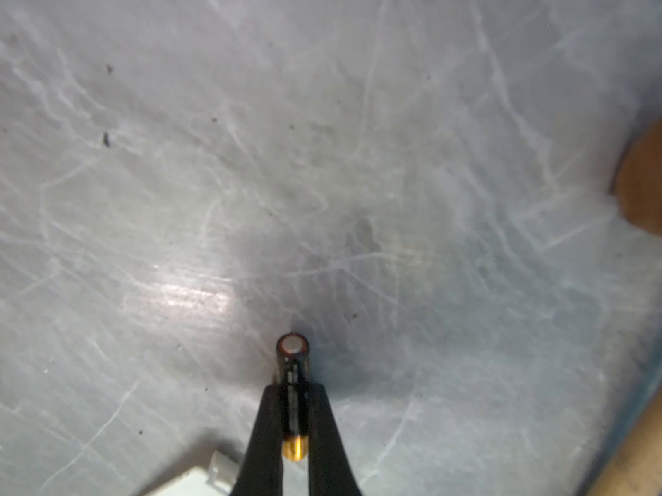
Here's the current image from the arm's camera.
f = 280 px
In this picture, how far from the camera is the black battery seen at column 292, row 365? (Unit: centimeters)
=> About 8.6 cm
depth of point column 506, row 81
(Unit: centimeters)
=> About 7.2 cm
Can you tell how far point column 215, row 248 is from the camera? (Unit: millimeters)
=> About 79 mm
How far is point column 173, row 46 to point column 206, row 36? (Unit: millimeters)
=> About 8 mm
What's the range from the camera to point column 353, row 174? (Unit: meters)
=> About 0.076 m
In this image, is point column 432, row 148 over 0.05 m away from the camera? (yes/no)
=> Yes
